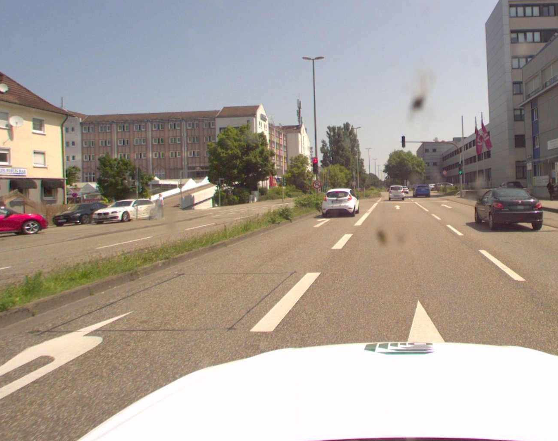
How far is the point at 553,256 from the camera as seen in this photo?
24.3 ft

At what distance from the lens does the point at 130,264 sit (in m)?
8.65

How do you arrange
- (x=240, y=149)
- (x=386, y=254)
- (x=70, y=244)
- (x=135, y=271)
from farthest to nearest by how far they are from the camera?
(x=240, y=149) → (x=70, y=244) → (x=386, y=254) → (x=135, y=271)

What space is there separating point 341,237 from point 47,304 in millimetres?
7603

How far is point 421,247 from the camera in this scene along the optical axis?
390 inches

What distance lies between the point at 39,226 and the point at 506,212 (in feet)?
73.2

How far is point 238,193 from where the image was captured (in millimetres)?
56764

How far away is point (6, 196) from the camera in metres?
32.9

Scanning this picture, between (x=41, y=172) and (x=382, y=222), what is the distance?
35.0 meters

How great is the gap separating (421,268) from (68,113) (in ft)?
144

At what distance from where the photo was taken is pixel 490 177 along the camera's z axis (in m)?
59.5

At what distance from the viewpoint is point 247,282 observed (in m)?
7.29

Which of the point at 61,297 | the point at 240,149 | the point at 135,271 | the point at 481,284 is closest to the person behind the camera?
the point at 481,284

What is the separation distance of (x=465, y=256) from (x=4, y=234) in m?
22.5

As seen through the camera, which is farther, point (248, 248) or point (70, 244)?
point (70, 244)

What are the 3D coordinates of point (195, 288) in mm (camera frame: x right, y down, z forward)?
(-1168, 1003, 7138)

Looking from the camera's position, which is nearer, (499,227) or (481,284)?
(481,284)

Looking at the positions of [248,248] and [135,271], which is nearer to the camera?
[135,271]

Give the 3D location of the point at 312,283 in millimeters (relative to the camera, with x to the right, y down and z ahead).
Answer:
(602, 984, 6893)

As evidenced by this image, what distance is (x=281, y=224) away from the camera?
17506 millimetres

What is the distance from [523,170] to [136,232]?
4388cm

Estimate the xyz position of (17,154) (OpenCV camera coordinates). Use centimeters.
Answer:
(-1994, -549, 4013)

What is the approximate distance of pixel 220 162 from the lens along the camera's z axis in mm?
57307
